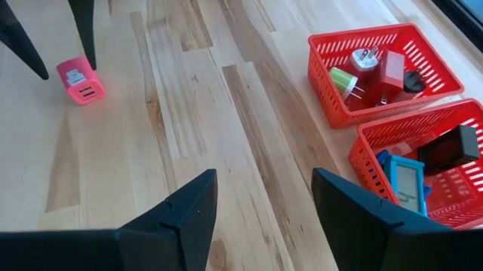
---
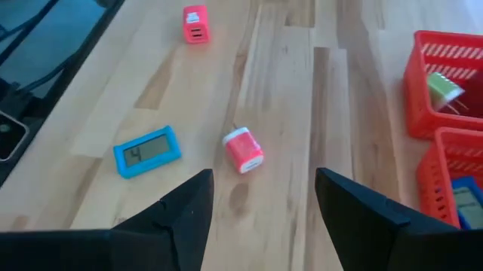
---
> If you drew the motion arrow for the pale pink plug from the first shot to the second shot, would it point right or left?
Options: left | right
right
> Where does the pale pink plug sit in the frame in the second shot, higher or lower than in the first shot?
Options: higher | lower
lower
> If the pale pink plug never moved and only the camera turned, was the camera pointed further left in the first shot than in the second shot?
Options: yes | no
no
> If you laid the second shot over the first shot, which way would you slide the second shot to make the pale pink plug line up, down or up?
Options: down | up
up
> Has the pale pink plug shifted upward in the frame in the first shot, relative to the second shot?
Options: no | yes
yes
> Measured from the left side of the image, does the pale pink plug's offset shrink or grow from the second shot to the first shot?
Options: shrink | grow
shrink
